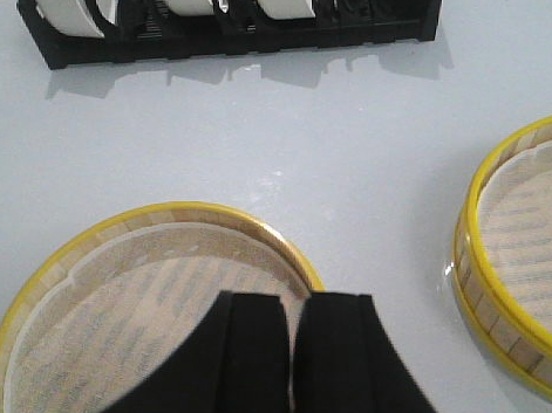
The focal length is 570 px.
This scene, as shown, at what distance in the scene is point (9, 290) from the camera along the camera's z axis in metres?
0.469

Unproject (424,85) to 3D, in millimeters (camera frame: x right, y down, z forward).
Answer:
(144, -117, 554)

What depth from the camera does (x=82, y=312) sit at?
42.4 centimetres

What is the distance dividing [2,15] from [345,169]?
1.454 ft

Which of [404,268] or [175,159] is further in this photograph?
[175,159]

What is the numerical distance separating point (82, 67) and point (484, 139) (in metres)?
0.409

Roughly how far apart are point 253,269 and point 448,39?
0.333 m

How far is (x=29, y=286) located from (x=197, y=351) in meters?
0.344

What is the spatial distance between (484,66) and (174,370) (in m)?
0.550

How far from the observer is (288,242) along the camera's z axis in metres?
0.397

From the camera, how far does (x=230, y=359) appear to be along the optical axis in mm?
91

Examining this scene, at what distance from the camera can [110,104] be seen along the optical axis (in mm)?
575

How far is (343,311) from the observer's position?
4.22 inches

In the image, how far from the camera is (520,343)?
1.194ft

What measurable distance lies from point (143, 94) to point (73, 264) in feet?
0.721

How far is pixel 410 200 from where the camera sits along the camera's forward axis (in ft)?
1.582

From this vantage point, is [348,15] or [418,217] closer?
[418,217]

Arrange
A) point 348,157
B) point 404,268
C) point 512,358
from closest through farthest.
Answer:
point 512,358, point 404,268, point 348,157

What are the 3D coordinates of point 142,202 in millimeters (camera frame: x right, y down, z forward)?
(-116, -3, 505)

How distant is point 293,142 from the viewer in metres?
0.529

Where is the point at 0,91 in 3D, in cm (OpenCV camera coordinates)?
(-27.9, -11.7, 59.7)

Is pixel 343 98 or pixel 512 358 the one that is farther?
pixel 343 98

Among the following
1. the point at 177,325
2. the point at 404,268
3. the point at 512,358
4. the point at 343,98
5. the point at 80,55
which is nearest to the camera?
the point at 512,358
